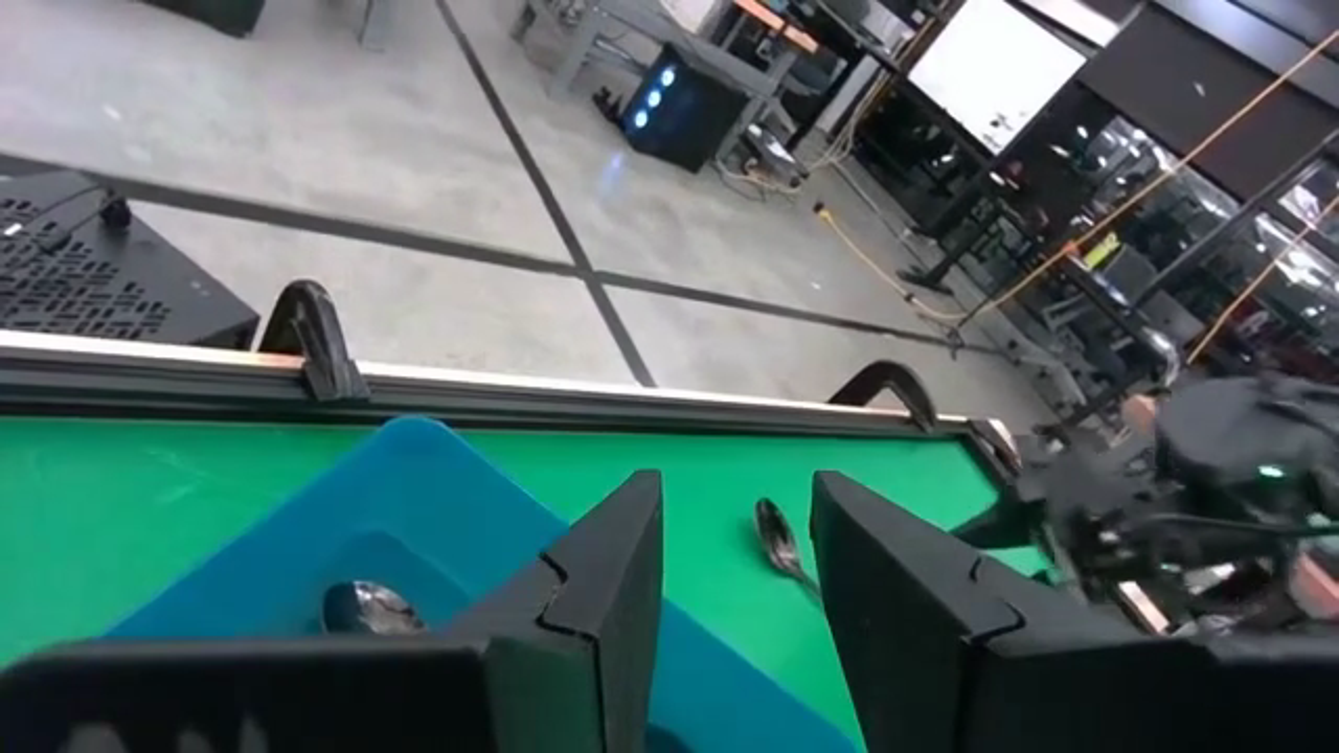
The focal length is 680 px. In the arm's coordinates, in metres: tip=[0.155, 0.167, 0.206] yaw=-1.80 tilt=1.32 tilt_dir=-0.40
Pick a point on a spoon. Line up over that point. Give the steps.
Spoon: pixel (365, 607)
Where the gripper would land: below the image
Offset right in the image: about -0.030 m
Offset up in the image: about 0.078 m
Image right, in the arm's axes = (cos(yaw), sin(yaw)) = (cos(-1.80), sin(-1.80)) = (-0.227, -0.974)
Image up, in the arm's axes = (-sin(yaw), cos(yaw)) = (0.974, -0.227)
Move = offset right * image right + offset up * image up = -0.030 * (-0.227, -0.974) + 0.078 * (0.974, -0.227) = (0.083, 0.012) m
Target = tip + move = (0.155, 0.167) + (0.083, 0.012) = (0.238, 0.179) m
Distance to move = sqrt(0.083^2 + 0.012^2) = 0.084 m
Already lined up (within 0.02 m)? 0.084 >= 0.02, so no
